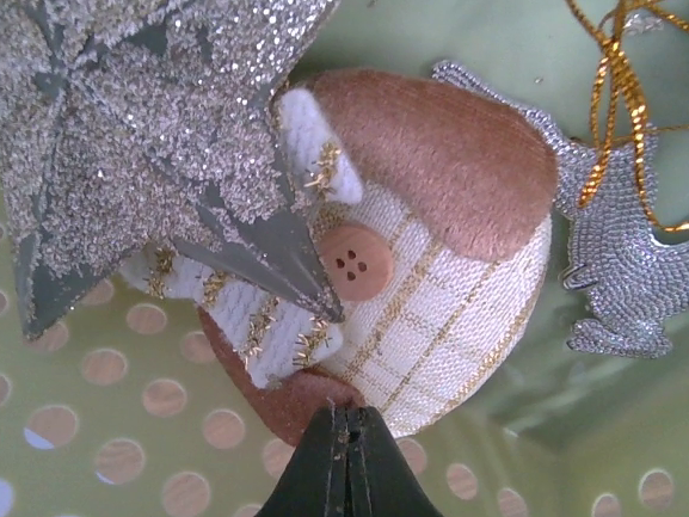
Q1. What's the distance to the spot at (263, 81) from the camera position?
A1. The depth is 6.7 centimeters.

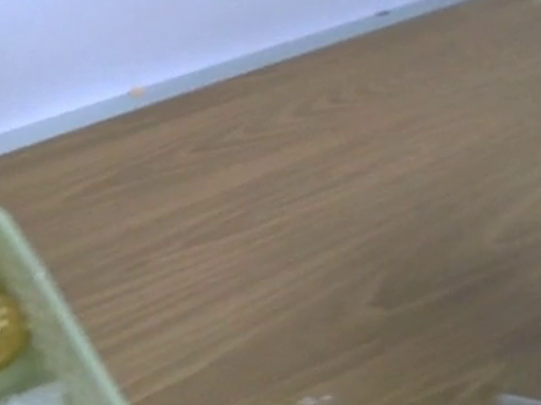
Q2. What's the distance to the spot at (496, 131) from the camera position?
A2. The depth is 57.6 centimeters.

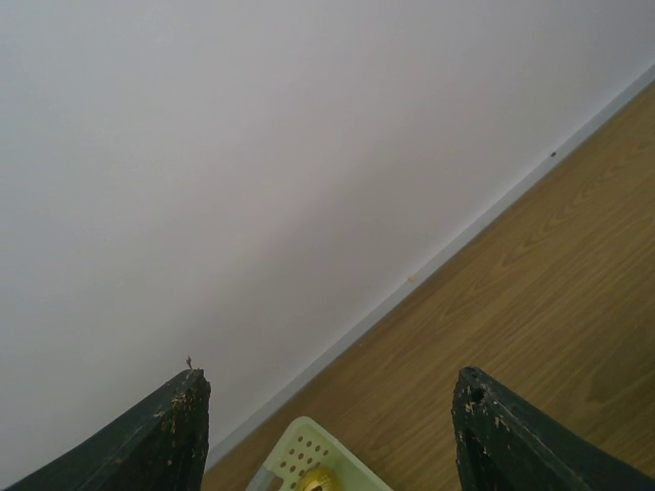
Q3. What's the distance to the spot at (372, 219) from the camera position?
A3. The depth is 49.8 centimeters.

